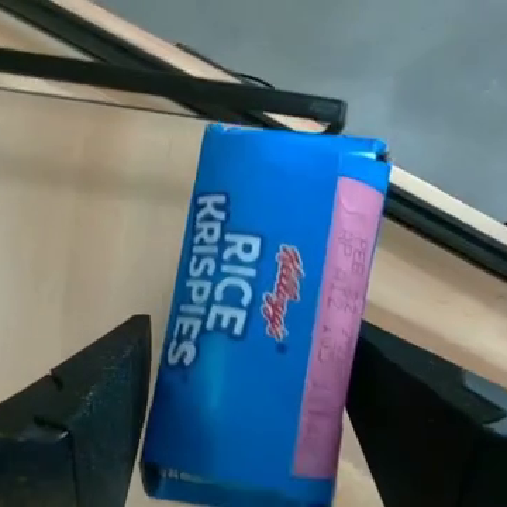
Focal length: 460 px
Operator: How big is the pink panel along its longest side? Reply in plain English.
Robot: Around 5.2 centimeters long.
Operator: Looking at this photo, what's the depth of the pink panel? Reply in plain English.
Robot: Depth: 8.0 centimeters.
